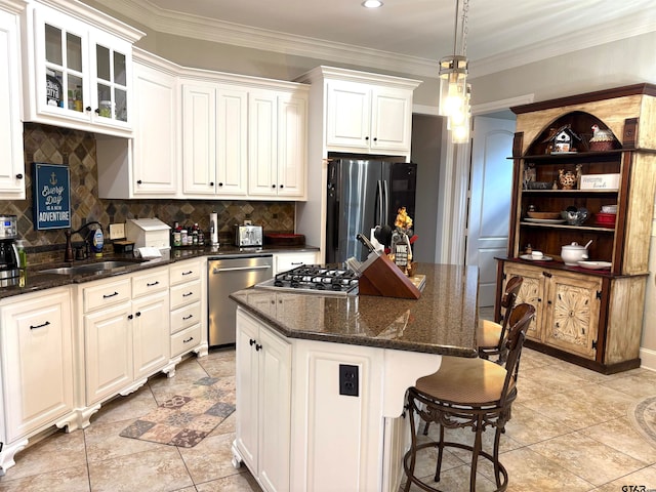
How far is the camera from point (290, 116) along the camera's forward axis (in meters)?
4.63

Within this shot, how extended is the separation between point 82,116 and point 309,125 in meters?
2.22

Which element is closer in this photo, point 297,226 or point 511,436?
point 511,436

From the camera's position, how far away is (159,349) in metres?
3.53

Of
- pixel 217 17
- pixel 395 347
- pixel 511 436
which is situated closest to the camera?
pixel 395 347

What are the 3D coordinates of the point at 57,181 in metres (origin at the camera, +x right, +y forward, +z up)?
(-1.90, 3.33, 0.45)

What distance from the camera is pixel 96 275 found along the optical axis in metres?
2.85

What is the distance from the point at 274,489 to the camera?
2.03 metres

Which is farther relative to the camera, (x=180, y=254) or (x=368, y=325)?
(x=180, y=254)

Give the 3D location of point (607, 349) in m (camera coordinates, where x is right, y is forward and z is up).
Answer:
(2.29, 3.88, -0.84)

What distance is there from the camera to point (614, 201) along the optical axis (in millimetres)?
4207

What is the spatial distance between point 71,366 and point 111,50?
2.08m

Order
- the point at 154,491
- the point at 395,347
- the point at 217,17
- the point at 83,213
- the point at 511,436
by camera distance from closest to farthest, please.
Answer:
1. the point at 395,347
2. the point at 154,491
3. the point at 511,436
4. the point at 83,213
5. the point at 217,17

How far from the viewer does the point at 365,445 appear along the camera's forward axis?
1803 mm

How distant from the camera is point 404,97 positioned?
4836mm

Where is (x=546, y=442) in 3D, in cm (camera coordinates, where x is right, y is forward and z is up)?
(131, 282, -117)

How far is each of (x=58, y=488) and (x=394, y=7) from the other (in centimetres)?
401

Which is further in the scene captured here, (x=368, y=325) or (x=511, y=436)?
(x=511, y=436)

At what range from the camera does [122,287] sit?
310cm

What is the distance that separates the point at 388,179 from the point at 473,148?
5.53 ft

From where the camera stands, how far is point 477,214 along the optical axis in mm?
5840

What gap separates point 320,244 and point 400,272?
227 cm

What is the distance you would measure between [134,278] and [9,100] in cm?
127
